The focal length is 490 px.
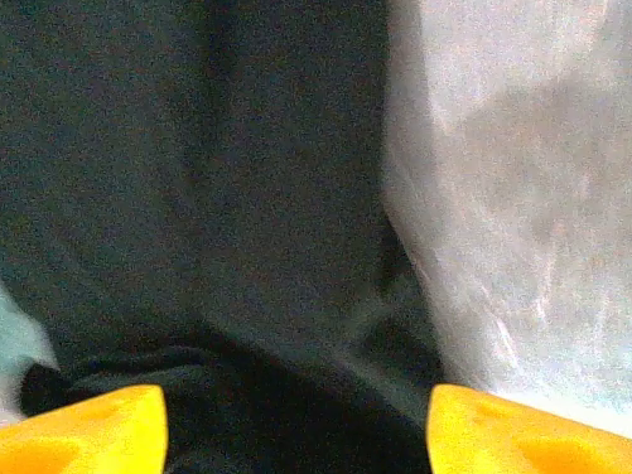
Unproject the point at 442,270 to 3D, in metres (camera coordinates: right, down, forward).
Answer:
(0.036, 0.009, 0.142)

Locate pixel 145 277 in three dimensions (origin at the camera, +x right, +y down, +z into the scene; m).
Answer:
(-0.075, 0.018, 0.215)

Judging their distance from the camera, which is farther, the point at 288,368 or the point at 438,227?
the point at 288,368

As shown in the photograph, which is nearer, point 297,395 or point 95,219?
point 297,395

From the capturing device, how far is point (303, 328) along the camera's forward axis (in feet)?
0.546

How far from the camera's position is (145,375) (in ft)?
0.721

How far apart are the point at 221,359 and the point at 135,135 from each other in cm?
9.6

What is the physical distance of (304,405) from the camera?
180mm

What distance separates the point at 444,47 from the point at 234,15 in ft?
0.216

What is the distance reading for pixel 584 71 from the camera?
10.6cm

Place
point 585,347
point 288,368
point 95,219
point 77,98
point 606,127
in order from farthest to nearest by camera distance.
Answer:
point 95,219 > point 77,98 > point 288,368 > point 585,347 > point 606,127

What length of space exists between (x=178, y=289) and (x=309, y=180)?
0.085m

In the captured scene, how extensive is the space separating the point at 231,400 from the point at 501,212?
127 millimetres

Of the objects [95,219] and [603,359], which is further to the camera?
[95,219]

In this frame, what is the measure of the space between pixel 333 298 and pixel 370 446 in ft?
0.181

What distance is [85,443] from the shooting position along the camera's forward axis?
0.069 m

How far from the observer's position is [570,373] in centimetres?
13.3

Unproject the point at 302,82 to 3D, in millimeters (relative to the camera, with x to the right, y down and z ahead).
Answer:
(-4, -45, 142)

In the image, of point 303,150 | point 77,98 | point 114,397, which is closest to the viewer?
point 114,397

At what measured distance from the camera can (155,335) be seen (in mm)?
224

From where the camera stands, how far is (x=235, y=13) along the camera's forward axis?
0.146 m

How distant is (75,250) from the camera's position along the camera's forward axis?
0.796ft

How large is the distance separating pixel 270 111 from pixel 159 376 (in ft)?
0.417
